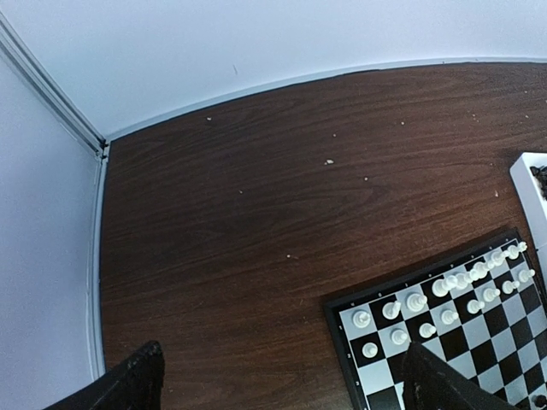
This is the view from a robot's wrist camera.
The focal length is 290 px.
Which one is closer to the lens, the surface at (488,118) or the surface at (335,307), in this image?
the surface at (335,307)

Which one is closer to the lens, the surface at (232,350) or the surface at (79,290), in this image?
the surface at (232,350)

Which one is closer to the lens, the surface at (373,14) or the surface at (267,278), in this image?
the surface at (267,278)

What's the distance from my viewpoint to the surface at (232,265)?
34.2 cm

